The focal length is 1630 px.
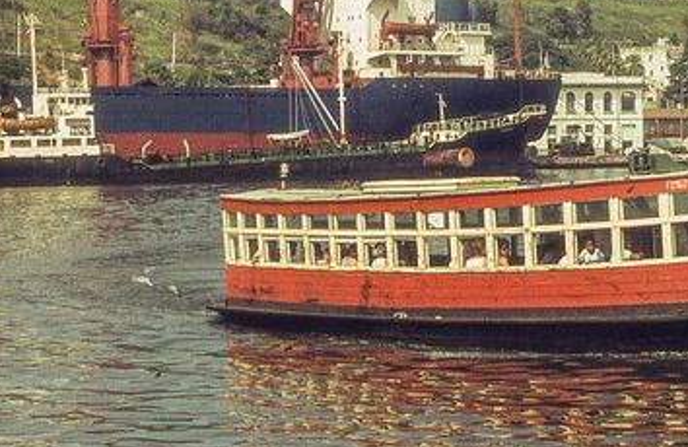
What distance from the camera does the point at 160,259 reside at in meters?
46.7

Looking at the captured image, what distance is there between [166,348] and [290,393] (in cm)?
601

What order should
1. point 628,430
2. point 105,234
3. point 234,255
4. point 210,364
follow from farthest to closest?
point 105,234
point 234,255
point 210,364
point 628,430

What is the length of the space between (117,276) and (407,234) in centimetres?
1577

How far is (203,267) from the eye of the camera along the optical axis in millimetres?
44502

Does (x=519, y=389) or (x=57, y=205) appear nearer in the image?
(x=519, y=389)

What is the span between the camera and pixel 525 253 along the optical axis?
27024 millimetres

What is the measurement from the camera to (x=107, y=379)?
2616cm

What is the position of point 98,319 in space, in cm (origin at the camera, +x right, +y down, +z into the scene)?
(-520, 204, 3444)

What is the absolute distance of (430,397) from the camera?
76.7ft

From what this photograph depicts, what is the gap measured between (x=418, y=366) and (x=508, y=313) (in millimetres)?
1903

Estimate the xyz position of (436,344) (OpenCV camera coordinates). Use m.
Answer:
(1.59, 2.10, 28.12)

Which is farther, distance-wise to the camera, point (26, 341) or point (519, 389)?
point (26, 341)

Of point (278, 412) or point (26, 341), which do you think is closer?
point (278, 412)

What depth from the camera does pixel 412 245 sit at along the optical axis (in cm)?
2894

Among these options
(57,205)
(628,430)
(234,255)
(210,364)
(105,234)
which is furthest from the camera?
(57,205)

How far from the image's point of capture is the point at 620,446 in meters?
19.7

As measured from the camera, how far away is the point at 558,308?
26584mm

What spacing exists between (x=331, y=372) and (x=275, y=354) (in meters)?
2.41

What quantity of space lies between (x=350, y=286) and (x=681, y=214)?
276 inches

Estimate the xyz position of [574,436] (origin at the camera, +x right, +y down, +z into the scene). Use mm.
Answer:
(2868, 2651, 20316)

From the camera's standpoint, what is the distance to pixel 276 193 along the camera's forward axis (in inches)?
1277

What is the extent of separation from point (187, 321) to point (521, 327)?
9.23 metres
